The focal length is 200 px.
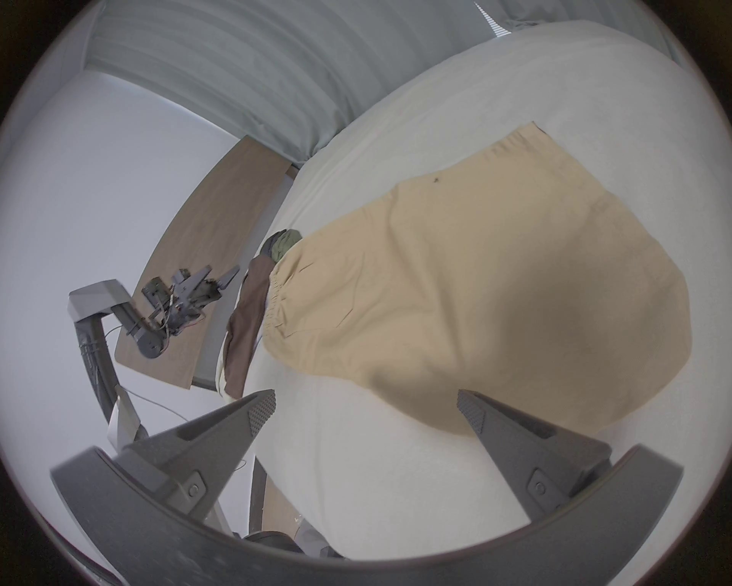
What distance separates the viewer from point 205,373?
736mm

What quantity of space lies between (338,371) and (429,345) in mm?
102

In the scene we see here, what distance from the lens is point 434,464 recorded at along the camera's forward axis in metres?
0.12

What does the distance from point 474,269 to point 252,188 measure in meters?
1.31

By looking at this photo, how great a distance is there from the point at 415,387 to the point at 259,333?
0.44 meters

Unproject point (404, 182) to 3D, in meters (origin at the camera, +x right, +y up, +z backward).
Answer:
(0.050, 0.142, -0.228)

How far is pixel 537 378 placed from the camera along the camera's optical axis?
97 millimetres

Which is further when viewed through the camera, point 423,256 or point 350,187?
point 350,187

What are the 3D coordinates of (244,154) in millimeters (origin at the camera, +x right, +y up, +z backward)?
(-774, 891, -981)

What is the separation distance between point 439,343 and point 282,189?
137.8cm

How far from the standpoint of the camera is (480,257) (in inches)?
6.21

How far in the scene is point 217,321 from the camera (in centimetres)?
80.6

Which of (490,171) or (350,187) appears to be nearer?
(490,171)

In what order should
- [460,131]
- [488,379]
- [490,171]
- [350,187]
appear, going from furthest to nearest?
[350,187] → [460,131] → [490,171] → [488,379]

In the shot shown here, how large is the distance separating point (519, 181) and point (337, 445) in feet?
1.09

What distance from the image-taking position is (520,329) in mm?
116

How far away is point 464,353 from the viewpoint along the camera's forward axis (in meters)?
0.14

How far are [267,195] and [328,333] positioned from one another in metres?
1.20

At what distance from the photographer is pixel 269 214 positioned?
1.07 metres

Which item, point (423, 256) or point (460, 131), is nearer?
point (423, 256)

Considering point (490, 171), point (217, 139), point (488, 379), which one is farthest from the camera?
point (217, 139)

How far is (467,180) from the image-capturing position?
0.620 ft

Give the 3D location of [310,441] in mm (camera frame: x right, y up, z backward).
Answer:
(-69, -188, -210)
